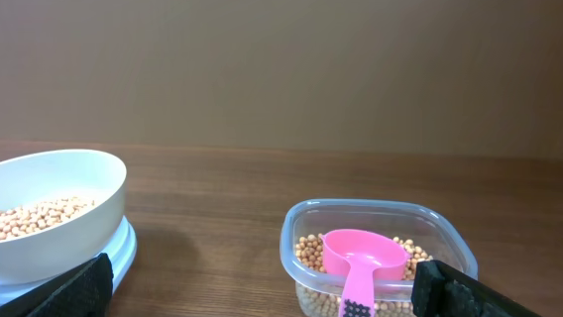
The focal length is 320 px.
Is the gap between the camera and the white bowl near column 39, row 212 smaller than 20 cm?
No.
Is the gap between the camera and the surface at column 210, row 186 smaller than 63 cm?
Yes.
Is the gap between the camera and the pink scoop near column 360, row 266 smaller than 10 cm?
No.
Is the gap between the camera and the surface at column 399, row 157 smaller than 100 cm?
Yes.
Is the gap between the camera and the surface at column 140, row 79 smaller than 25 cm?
No.
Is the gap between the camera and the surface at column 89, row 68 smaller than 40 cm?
No.
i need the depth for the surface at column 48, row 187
36.0 cm.
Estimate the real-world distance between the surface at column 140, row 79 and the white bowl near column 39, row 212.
33.1 cm.
